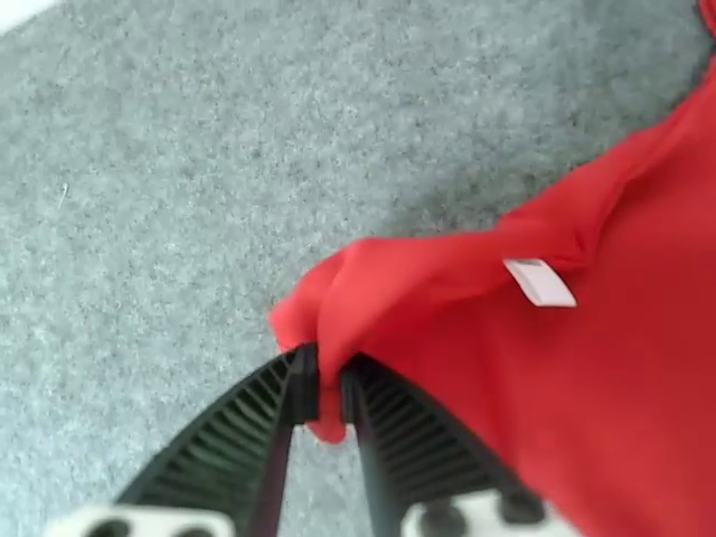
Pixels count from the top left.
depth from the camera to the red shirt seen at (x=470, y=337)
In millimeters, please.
158 millimeters, roughly.
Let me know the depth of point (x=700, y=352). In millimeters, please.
Somewhere near 140 millimeters.
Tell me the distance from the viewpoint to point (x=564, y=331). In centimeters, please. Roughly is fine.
Point (x=564, y=331) sits about 15 centimeters away.
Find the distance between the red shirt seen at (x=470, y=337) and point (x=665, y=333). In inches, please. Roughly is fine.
Roughly 2 inches in a straight line.
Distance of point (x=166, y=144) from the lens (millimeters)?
Estimated at 235 millimeters.
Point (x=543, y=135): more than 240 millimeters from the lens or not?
no
